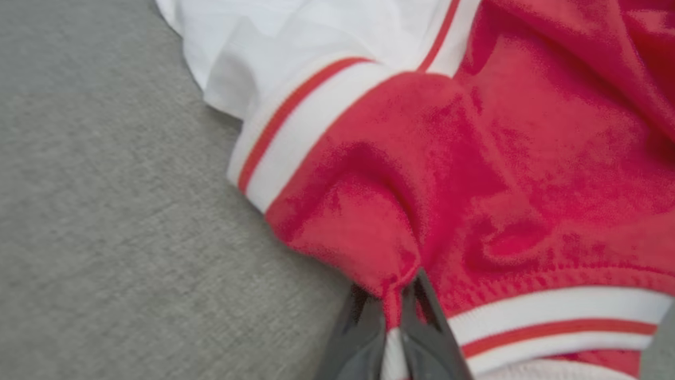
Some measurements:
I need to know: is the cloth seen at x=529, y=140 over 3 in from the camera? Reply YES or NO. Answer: YES.
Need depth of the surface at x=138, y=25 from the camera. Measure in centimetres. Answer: It's 17.5 cm away.
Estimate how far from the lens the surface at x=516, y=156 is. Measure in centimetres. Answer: 12.8 cm or so.
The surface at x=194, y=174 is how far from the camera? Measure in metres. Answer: It's roughly 0.127 m from the lens.
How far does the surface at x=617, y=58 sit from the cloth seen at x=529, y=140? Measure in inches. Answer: ~1.7 in
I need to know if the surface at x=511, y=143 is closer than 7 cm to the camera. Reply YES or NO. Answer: NO.
